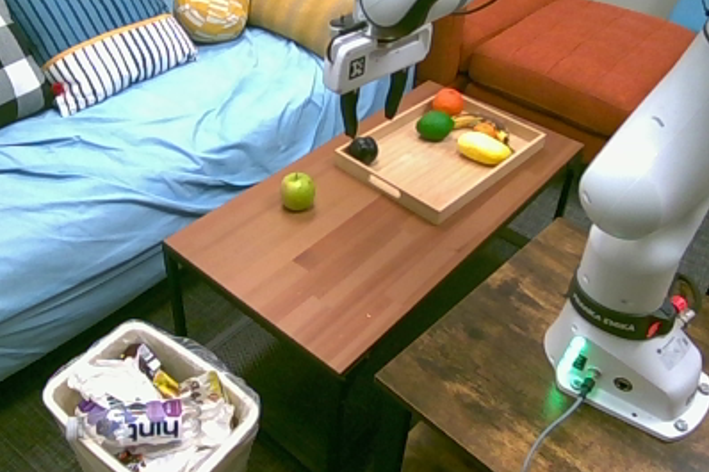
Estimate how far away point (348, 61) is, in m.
1.013
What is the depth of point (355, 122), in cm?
110.3
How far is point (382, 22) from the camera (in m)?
0.881
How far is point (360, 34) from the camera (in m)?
1.026
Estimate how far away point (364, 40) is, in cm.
101.8
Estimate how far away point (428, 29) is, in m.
1.096
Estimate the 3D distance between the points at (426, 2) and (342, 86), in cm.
22.3
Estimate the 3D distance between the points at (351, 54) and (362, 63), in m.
0.032
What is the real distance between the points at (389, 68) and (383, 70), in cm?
1.2
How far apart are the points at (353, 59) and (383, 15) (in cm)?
15.7
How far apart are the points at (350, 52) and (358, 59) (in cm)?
3.0
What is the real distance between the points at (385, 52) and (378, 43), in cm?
3.0
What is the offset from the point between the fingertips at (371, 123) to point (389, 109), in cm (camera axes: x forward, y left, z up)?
1.3, -3.1, 2.4
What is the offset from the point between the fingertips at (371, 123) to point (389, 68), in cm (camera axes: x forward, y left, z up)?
-6.8, -2.1, 8.1
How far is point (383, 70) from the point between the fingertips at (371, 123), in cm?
10.8
